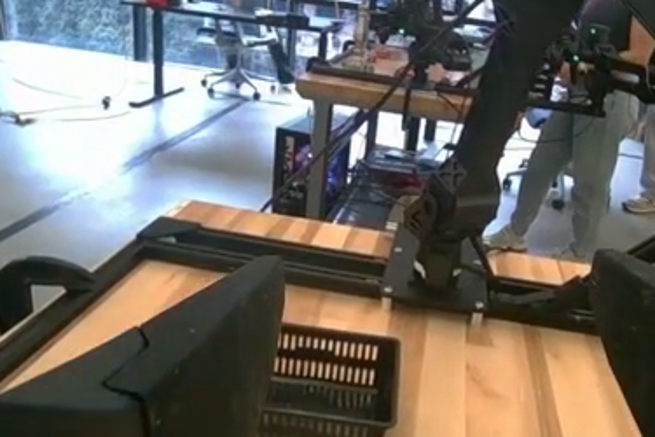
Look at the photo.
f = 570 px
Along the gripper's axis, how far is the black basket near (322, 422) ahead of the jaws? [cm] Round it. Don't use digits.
twenty-four centimetres
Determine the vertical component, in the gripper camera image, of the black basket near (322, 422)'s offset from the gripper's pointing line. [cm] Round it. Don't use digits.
twenty-six centimetres down
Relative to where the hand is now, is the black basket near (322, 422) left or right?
left
